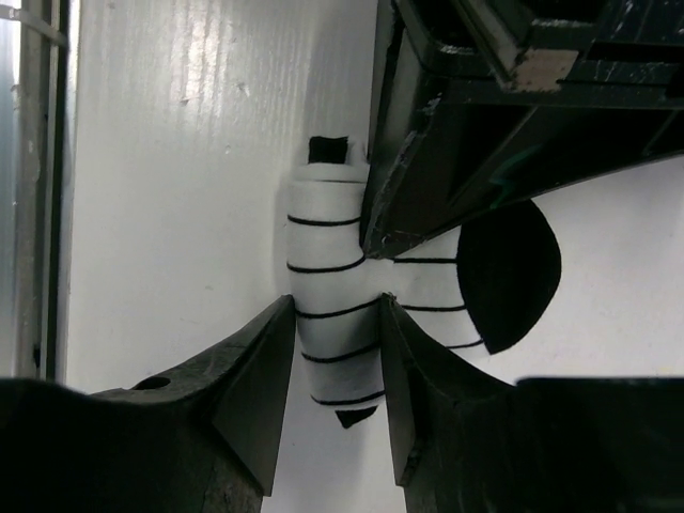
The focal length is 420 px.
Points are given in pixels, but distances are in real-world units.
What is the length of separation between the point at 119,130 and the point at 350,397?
124 millimetres

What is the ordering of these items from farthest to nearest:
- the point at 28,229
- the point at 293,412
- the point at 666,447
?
1. the point at 293,412
2. the point at 28,229
3. the point at 666,447

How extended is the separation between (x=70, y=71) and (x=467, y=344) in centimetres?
17.3

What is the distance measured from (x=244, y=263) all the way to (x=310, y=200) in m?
0.039

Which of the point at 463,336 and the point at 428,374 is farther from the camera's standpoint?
the point at 463,336

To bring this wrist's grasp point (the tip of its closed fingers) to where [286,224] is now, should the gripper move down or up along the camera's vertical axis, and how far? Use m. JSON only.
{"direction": "up", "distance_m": 0.029}

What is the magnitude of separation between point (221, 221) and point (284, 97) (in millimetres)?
51

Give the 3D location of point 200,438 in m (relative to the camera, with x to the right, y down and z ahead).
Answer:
(-0.022, 0.027, 0.061)

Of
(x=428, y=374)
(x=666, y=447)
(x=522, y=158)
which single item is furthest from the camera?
(x=522, y=158)

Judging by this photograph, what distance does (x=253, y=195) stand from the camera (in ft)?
0.511

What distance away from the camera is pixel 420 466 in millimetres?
61

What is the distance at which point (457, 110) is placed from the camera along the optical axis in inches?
3.70

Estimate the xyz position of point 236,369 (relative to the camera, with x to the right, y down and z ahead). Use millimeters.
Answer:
(-23, 23, 85)

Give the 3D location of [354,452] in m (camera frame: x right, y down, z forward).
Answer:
(0.001, 0.086, 0.181)

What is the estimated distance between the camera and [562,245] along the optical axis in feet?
0.581

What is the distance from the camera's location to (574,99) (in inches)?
3.24

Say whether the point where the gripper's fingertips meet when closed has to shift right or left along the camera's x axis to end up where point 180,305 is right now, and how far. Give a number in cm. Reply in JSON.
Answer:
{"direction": "left", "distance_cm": 6.0}

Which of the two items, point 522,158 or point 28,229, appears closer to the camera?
point 522,158

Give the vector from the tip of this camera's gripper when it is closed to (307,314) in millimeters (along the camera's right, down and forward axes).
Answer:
(-10, 2, -3)

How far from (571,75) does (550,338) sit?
0.447 feet

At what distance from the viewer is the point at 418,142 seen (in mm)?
92

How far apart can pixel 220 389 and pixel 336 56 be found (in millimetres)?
124

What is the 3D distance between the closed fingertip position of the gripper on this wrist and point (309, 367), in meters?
0.024

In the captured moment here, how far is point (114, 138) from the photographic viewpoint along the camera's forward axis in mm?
146

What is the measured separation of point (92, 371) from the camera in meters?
0.159

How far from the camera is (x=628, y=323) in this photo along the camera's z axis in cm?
18.9

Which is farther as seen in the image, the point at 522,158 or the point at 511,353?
the point at 511,353
